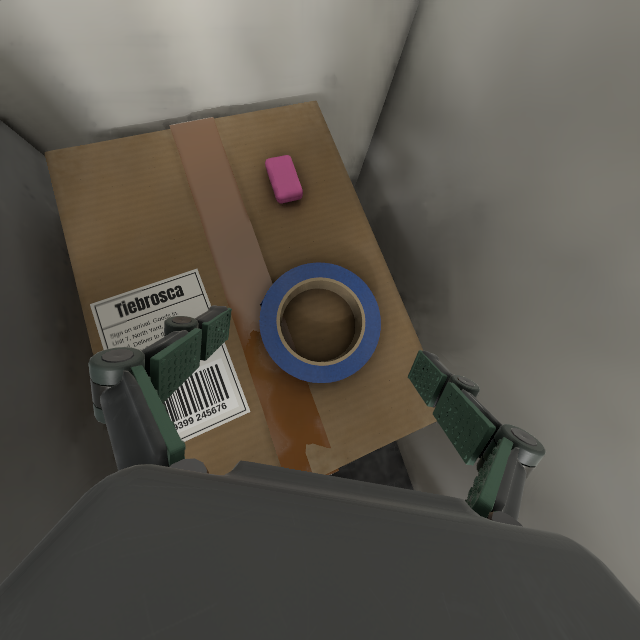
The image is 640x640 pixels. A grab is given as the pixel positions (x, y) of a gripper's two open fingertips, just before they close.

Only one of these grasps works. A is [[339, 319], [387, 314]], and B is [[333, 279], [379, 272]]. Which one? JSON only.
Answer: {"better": "A", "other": "finger_hits_object"}

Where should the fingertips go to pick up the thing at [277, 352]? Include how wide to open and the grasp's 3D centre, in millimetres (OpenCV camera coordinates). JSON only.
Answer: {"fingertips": [[339, 337], [374, 362]], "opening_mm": 43, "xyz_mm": [37, 30, 229]}

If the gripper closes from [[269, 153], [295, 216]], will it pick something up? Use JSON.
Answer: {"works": true}

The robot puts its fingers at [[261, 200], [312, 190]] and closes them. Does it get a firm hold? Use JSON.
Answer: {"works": true}

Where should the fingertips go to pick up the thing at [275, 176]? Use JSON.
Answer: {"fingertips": [[261, 188], [306, 179]]}

